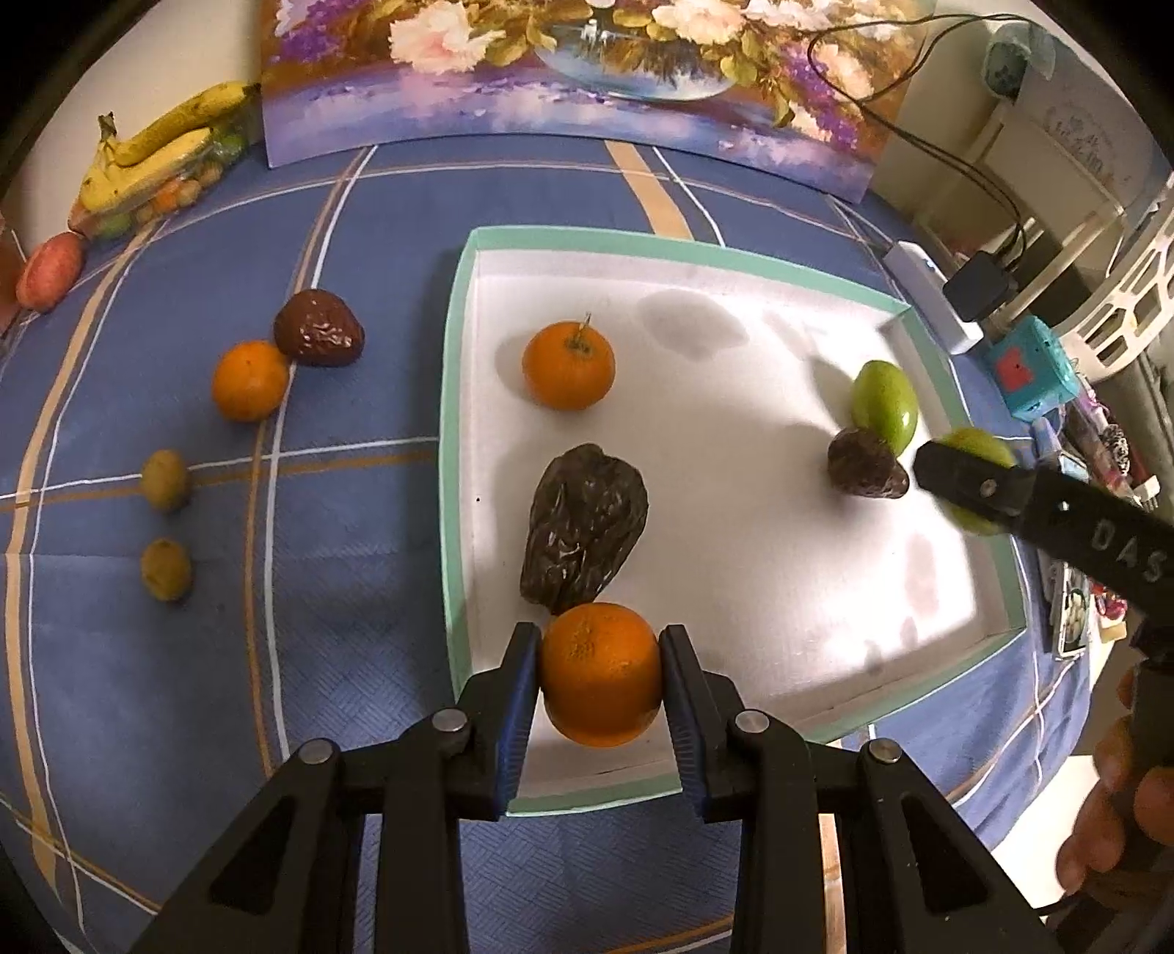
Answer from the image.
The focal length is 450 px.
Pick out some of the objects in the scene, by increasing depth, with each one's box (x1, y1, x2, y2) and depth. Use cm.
1. black wrinkled dried fruit: [520, 444, 648, 615], 13.4 cm
2. brown dried date: [273, 288, 365, 366], 14.8 cm
3. black wrinkled dried fruit: [828, 428, 910, 499], 17.0 cm
4. white tray: [440, 227, 1026, 814], 17.3 cm
5. green lime: [852, 360, 919, 456], 18.6 cm
6. white power strip: [883, 241, 983, 354], 28.7 cm

